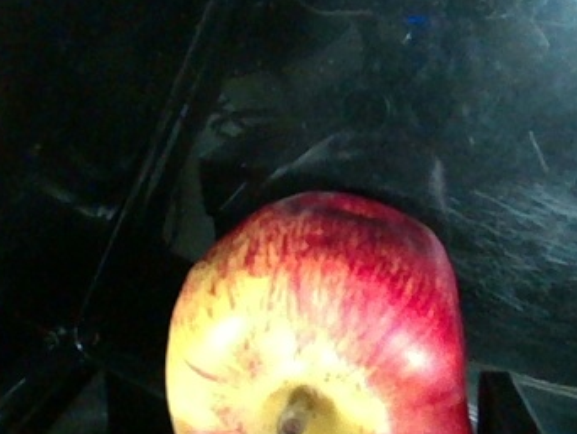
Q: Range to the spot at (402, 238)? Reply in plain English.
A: Close to 14.2 cm.
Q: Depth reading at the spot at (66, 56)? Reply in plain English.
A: Approximately 12.0 cm.
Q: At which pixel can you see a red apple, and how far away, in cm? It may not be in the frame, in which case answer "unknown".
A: (319, 392), 12.9 cm
